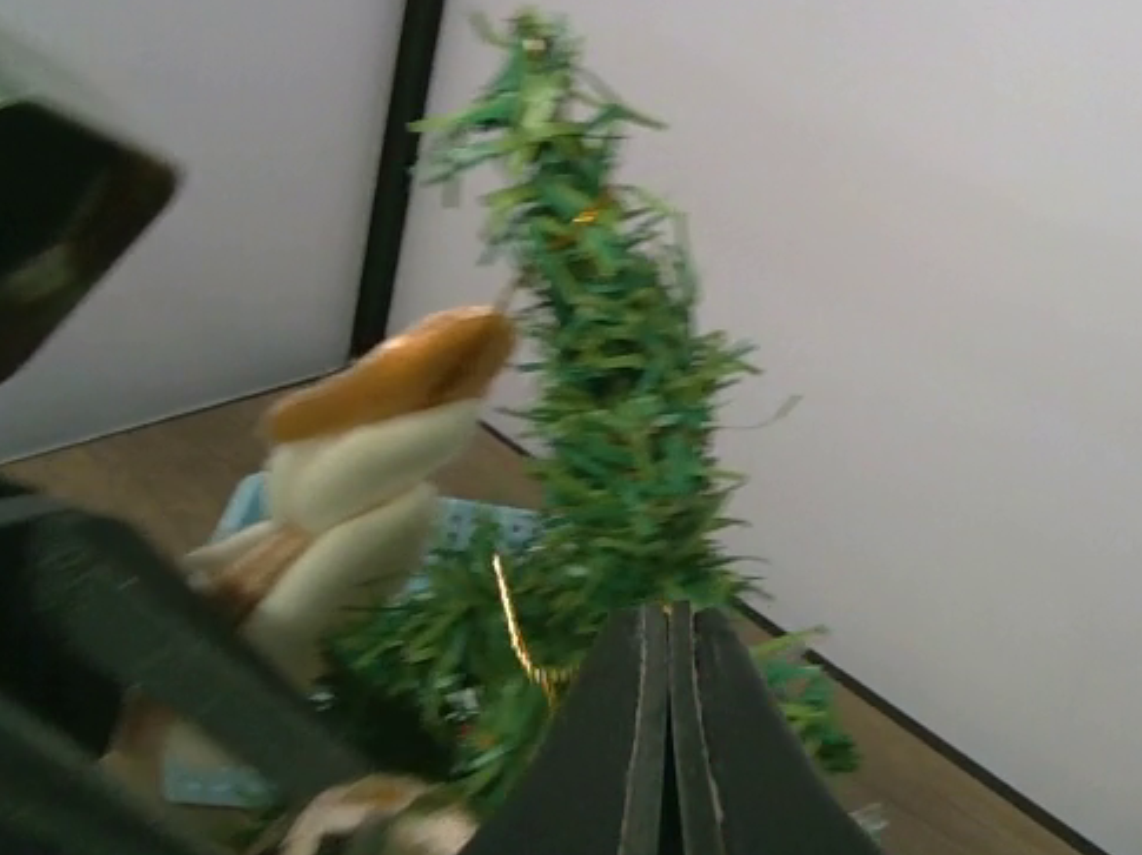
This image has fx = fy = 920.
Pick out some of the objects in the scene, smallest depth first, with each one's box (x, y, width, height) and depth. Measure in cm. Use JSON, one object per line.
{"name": "green tinsel christmas tree", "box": [332, 12, 523, 798], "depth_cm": 15.8}
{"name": "white and brown plush toy", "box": [165, 306, 351, 459], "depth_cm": 18.0}

